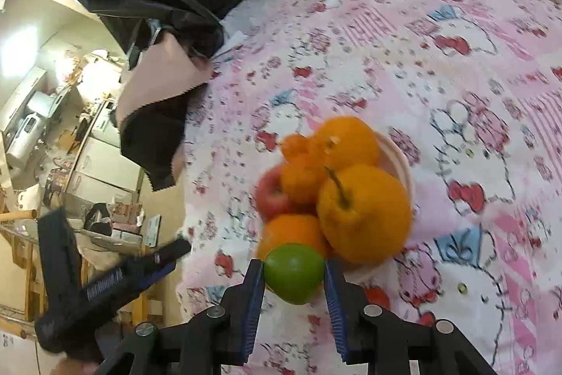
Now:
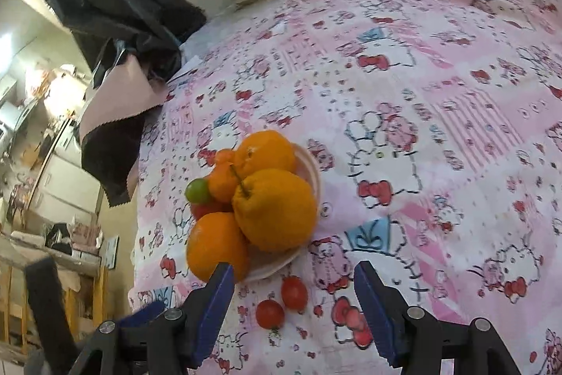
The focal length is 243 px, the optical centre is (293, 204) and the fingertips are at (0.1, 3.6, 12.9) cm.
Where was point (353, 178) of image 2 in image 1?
[442, 177]
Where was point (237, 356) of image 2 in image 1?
[304, 367]
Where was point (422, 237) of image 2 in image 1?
[511, 251]
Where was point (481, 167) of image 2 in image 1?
out of view
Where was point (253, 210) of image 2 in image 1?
[353, 223]
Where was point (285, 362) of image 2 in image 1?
out of view
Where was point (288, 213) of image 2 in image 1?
[387, 223]
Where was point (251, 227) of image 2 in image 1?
[344, 239]
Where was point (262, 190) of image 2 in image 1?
[362, 198]
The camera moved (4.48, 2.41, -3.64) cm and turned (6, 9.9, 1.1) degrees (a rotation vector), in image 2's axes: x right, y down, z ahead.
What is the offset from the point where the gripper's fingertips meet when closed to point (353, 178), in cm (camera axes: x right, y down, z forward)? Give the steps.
Match in image 1: (442, 177)
Lens distortion: too large to triangulate
Estimated depth ≈ 27.8 cm
Right of the camera ≈ 7.0 cm
Down from the camera ≈ -3.1 cm
From the fingertips = (right, down, depth) - fingertips = (7.0, -3.1, 27.8) - (0.1, 3.6, 12.9) = (6.9, -6.7, 14.9) cm
If I closed now, would that point be between the fingertips? no
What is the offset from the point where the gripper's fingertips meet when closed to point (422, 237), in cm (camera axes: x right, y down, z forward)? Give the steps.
Match in image 1: (511, 251)
Lens distortion: too large to triangulate
Estimated depth ≈ 21.1 cm
Right of the camera ≈ 12.6 cm
Down from the camera ≈ 3.2 cm
From the fingertips = (right, down, depth) - fingertips = (12.6, 3.2, 21.1) - (0.1, 3.6, 12.9) = (12.5, -0.4, 8.2) cm
If I closed now, would that point be between the fingertips? no
